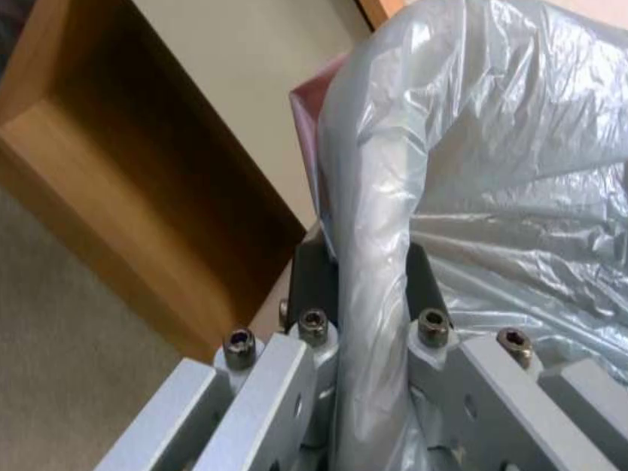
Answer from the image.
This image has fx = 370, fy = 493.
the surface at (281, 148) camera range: 35cm.
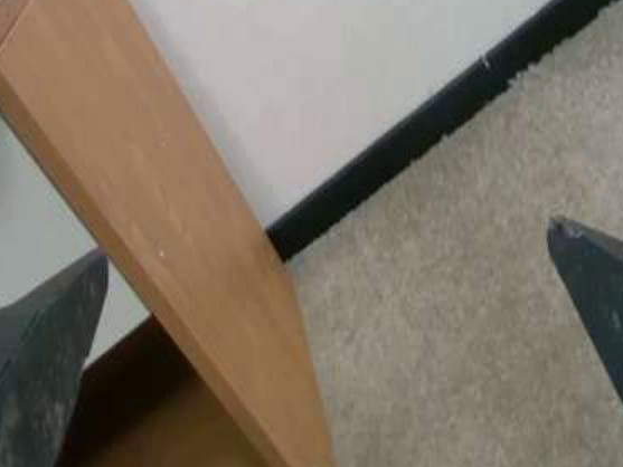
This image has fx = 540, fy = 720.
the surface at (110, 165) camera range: 34cm.
